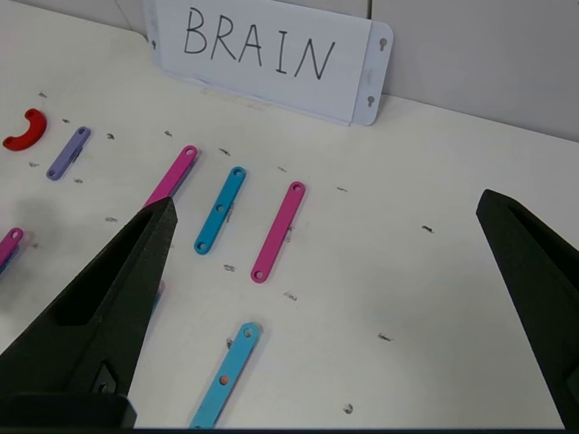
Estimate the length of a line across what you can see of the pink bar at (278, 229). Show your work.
True size ≈ 12.9 cm
Endpoints: (256, 282), (299, 182)
Size in the image = √((299 − 256)² + (282 − 182)²) = 109 px
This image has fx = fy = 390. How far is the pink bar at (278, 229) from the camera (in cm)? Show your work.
Distance from the camera = focal length × true size ÷ size in the image = 390 × 12.9 ÷ 109 = 46.2 cm
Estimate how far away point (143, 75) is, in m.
0.587
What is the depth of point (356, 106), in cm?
48.4
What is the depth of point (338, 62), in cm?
46.3
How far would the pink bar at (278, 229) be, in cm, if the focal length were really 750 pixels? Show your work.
Distance from the camera = focal length × true size ÷ size in the image = 750 × 12.9 ÷ 109 = 88.8 cm
